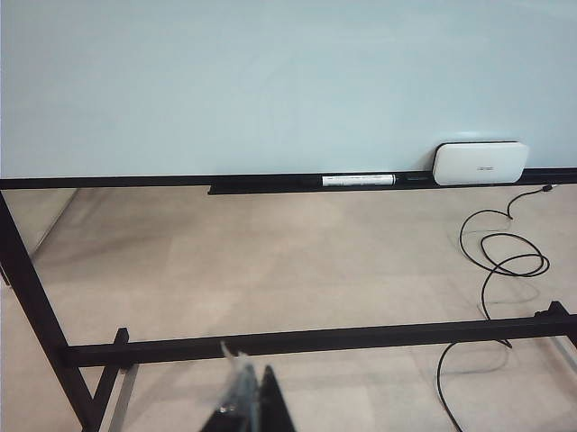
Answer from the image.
Q: Which object lies further away from the lens, the white stick at <358, 180> or point <186, 411>?
A: point <186, 411>
Q: What distance is point <360, 282> from the camera at?
A: 55.6in
Q: For this image, determine the depth of point <59, 338>.
A: 30.0in
